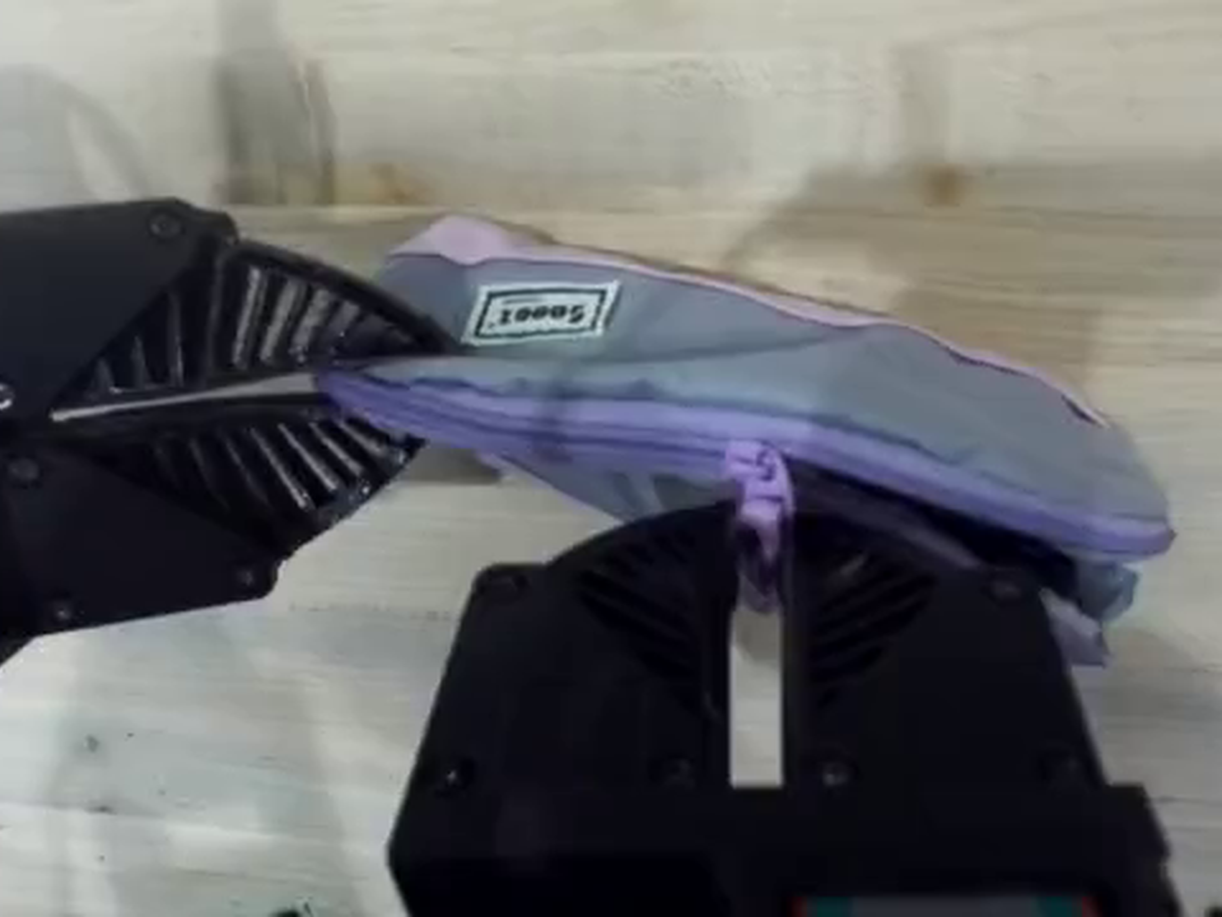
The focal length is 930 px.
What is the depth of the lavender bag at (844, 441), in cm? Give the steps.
Actual size ≈ 17.4 cm
Opposite edges: (460, 340), (1171, 528)
Size in pixels = √((1171 − 460)² + (528 − 340)²) = 735 px
Depth = focal length × actual size / size in pixels = 930 × 17.4 / 735 = 22.0 cm
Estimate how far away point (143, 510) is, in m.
0.192
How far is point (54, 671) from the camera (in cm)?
35.3
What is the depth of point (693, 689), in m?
0.123
